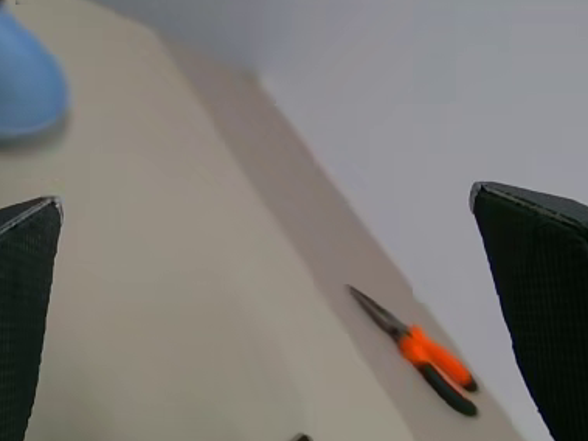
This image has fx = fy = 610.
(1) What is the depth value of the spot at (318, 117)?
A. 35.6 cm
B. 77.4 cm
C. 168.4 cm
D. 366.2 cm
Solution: B
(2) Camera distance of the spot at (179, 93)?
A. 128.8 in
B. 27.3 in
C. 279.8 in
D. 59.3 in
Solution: B
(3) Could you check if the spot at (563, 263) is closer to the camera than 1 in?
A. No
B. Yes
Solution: A
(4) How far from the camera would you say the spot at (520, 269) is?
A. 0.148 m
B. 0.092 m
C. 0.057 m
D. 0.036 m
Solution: B
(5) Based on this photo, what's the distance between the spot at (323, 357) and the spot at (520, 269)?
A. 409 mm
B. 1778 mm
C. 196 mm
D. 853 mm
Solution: A
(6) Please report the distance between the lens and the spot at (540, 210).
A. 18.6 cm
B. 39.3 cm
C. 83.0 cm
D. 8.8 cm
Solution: D
